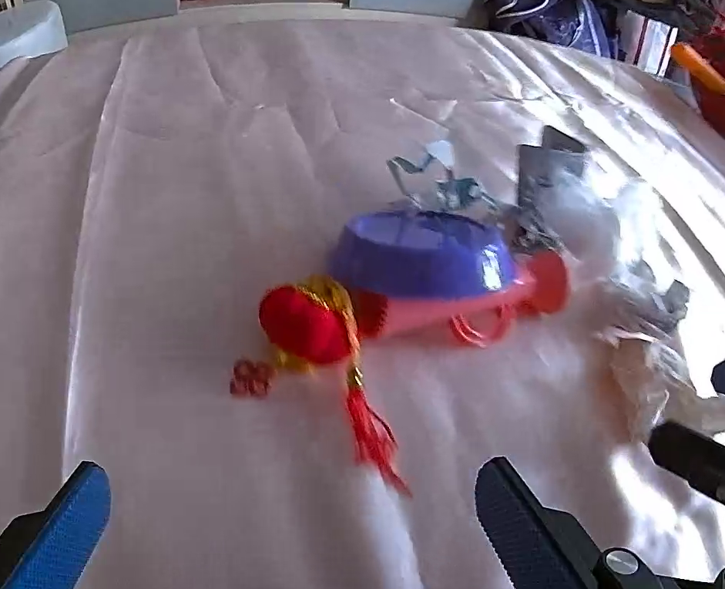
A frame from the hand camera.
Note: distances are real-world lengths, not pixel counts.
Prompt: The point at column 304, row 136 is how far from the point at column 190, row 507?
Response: about 8.0 inches

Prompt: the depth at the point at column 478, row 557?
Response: about 5.5 inches

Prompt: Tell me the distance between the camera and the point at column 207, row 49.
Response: about 12.6 inches

